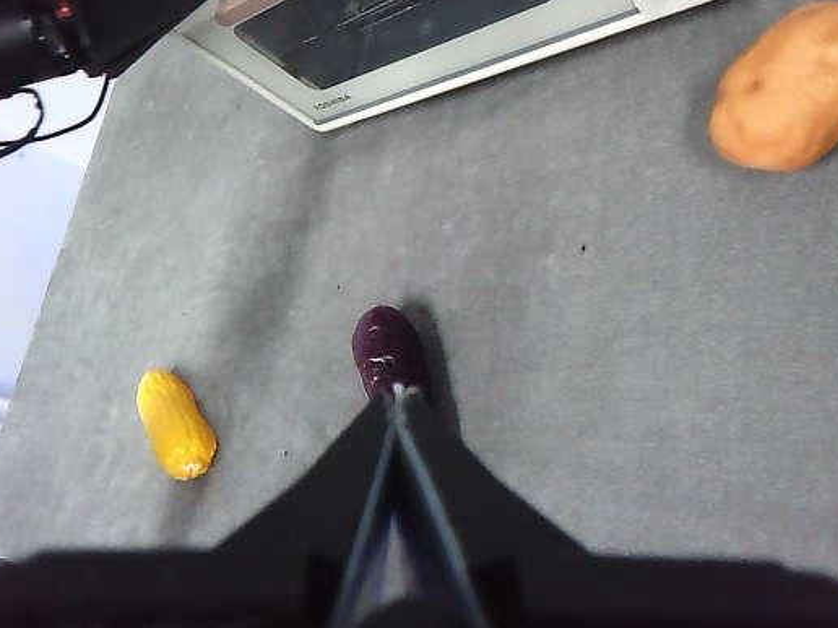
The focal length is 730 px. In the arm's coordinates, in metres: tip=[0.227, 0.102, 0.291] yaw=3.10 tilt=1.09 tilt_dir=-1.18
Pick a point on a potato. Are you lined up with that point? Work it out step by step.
Potato: pixel (796, 85)
Spot straight below the gripper: (797, 603)
Error right in the picture ≈ 0.071 m
Error up in the picture ≈ 0.215 m
Picture right, in the arm's axes = (cos(yaw), sin(yaw)) = (cos(3.10), sin(3.10)) = (-0.999, 0.042)
Picture up, in the arm's axes = (-sin(yaw), cos(yaw)) = (-0.042, -0.999)
Move = error right × picture right + error up × picture up = 0.071 × (-0.999, 0.042) + 0.215 × (-0.042, -0.999) = (-0.080, -0.212) m
New position = tip + move = (0.227, 0.102) + (-0.080, -0.212) = (0.147, -0.110) m
Distance to move = √((-0.080)² + (-0.212)²) = 0.227 m
Lined up (within 0.02 m)? 0.227 ≥ 0.02, so no
